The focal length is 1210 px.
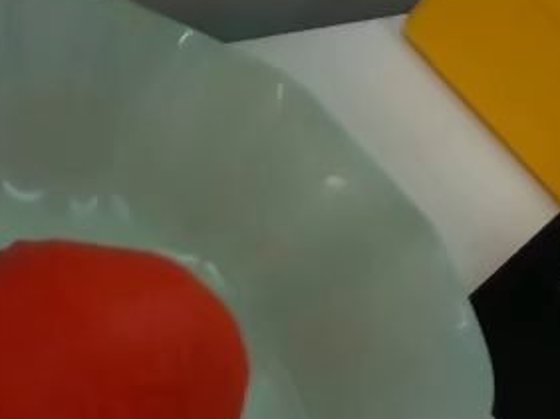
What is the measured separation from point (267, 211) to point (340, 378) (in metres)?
0.06

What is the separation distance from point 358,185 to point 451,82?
16.8cm

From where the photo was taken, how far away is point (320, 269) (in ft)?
1.29

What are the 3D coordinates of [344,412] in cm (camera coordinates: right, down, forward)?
(2.0, 6.2, 37.0)

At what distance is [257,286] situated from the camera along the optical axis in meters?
0.40

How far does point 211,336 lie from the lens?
11.98 inches

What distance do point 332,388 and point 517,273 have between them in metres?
0.08

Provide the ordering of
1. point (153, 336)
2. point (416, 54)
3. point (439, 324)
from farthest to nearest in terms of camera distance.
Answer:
point (416, 54), point (439, 324), point (153, 336)

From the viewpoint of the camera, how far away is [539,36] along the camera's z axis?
51.5 cm

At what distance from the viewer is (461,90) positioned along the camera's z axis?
0.55m

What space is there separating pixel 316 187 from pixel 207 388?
0.371 feet

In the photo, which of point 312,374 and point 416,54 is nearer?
point 312,374

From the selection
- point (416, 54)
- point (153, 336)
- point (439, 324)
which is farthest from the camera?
point (416, 54)

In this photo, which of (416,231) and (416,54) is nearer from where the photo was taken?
(416,231)

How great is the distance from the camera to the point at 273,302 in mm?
398

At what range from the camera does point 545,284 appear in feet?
1.35

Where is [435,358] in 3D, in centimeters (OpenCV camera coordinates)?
(4.6, 4.4, 36.6)

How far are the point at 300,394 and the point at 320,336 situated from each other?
0.064 feet

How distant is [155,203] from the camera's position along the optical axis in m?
0.40

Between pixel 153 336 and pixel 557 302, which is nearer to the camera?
pixel 153 336

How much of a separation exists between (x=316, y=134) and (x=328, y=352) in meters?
0.07

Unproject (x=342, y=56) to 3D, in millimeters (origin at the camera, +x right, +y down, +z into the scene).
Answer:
(26, -66, 529)

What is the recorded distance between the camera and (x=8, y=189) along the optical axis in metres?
0.38
